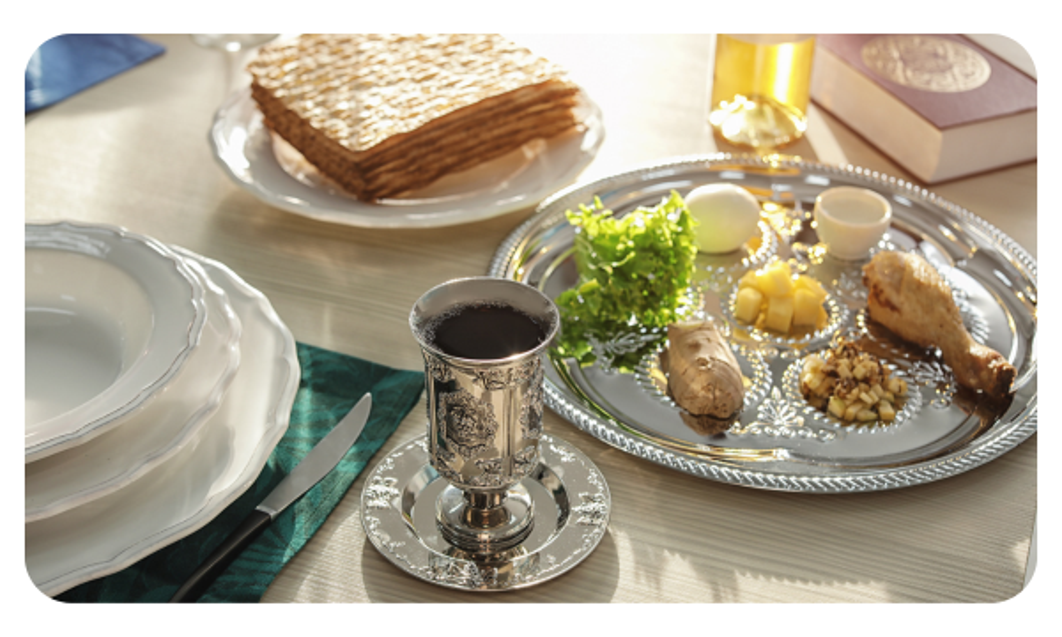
Input: What is the distance between the camera and the ornate silver tray? A rough figure will do.
Output: 32 in
Input: Estimate depth: the pink book with gold emblem. A rough figure will do.
Output: 39 in
Input: How big is the ornate silver tray along its longest side? A rough figure will do.
Output: 12 in
Input: From the camera's point of view, which is nearer: the white ceramic plate at (409, 209) or the green placemat?
Output: the green placemat
